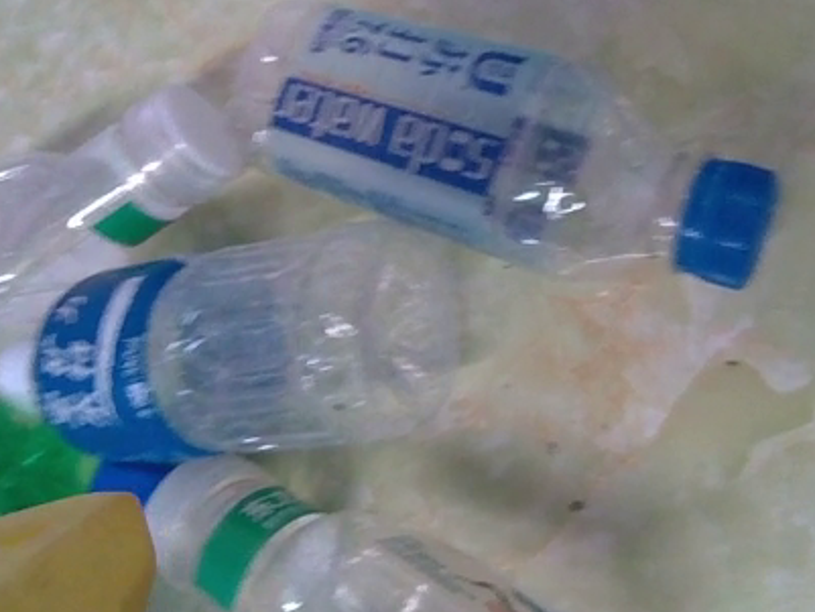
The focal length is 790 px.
What direction, left or right, puts the gripper in line with the blue-capped bottle seen at (x=460, y=139)?
Answer:
left
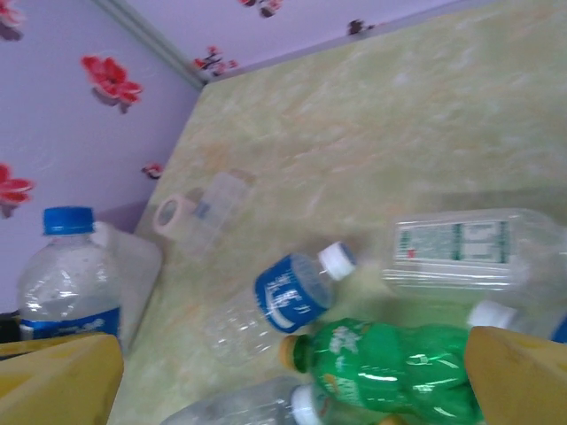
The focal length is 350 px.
What direction, left or right, puts the gripper in line with the white-labelled bottle seen at (x=469, y=248)?
Answer:
right
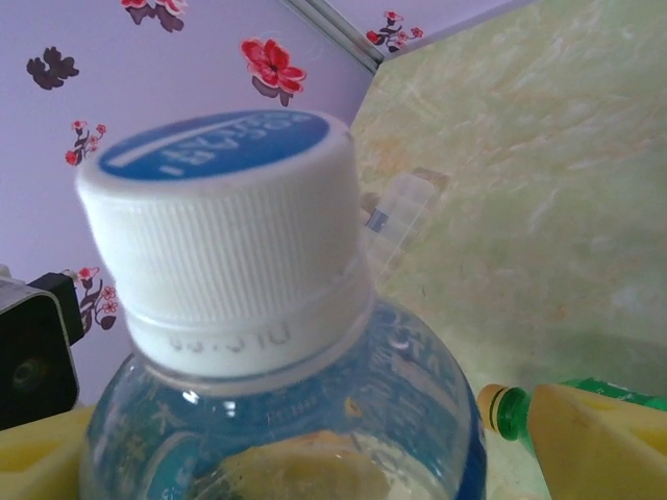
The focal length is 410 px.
What direction, left or right, puts the gripper in line with the green bottle seen at (x=505, y=411)?
Answer:
right
